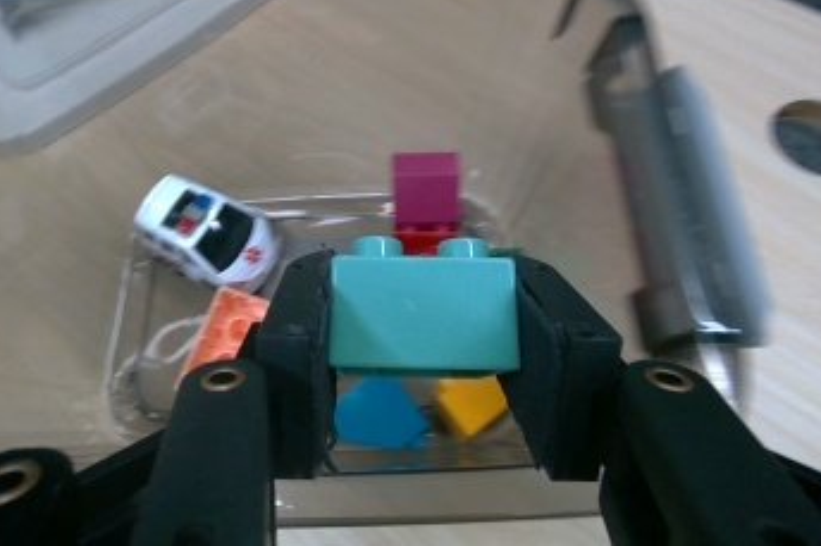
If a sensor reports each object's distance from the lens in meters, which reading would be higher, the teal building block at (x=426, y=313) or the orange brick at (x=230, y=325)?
the orange brick
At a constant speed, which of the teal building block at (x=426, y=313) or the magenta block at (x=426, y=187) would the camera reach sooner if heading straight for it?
the teal building block
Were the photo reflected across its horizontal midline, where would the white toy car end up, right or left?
left
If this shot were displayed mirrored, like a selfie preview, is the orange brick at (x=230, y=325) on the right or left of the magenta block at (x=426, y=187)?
right
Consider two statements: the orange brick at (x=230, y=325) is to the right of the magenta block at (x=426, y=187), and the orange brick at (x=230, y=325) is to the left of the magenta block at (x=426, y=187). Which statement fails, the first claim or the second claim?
the first claim
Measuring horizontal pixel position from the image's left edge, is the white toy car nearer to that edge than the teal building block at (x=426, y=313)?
yes
